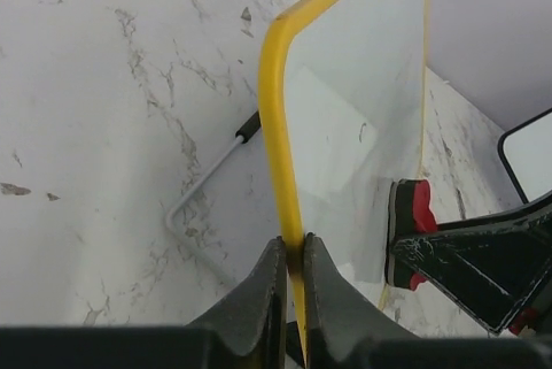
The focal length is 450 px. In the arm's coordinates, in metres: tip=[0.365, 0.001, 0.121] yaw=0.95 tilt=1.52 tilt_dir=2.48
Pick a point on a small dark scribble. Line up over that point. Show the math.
Small dark scribble: pixel (8, 187)
Where the gripper would land: (153, 335)
Gap right in the image: about -0.082 m
Gap up in the image: about 0.049 m
Image right, in the arm's axes = (cos(yaw), sin(yaw)) = (cos(0.95), sin(0.95)) = (0.582, 0.813)
Image up, in the arm's axes = (-sin(yaw), cos(yaw)) = (-0.813, 0.582)
Move = gap right * image right + gap up * image up = -0.082 * (0.582, 0.813) + 0.049 * (-0.813, 0.582) = (-0.088, -0.038) m
Target = tip + move = (0.365, 0.001) + (-0.088, -0.038) = (0.277, -0.037) m
Length of the move = sqrt((-0.088)^2 + (-0.038)^2) = 0.096 m
Lined up to begin with (within 0.02 m)? 0.096 >= 0.02, so no
